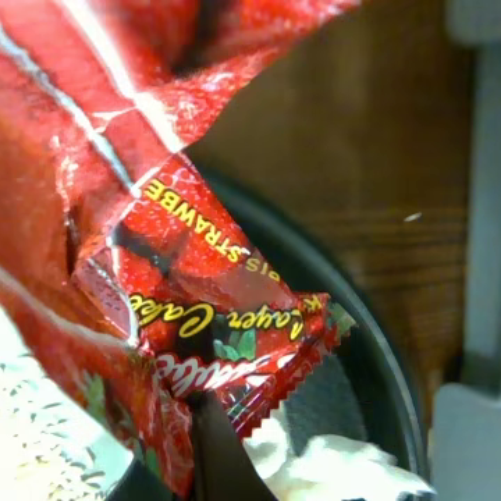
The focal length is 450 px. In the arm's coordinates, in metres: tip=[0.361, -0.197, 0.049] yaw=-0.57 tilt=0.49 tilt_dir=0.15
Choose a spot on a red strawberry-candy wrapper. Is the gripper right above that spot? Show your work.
Red strawberry-candy wrapper: at (48, 98)
Going straight down, the gripper lands at: (125, 331)
Gap right in the picture ~ -0.023 m
Gap up in the picture ~ 0.067 m
Picture right, in the arm's axes = (cos(yaw), sin(yaw)) = (cos(-0.57), sin(-0.57)) = (0.842, -0.540)
Picture up, in the arm's axes = (-sin(yaw), cos(yaw)) = (0.540, 0.842)
Move = gap right * picture right + gap up * picture up = -0.023 * (0.842, -0.540) + 0.067 * (0.540, 0.842) = (0.017, 0.069) m
Goal = tip + move = (0.361, -0.197) + (0.017, 0.069) = (0.378, -0.128) m
Length of the move = sqrt(0.017**2 + 0.069**2) = 0.071 m
Lined up (within 0.02 m)? 0.071 >= 0.02, so no
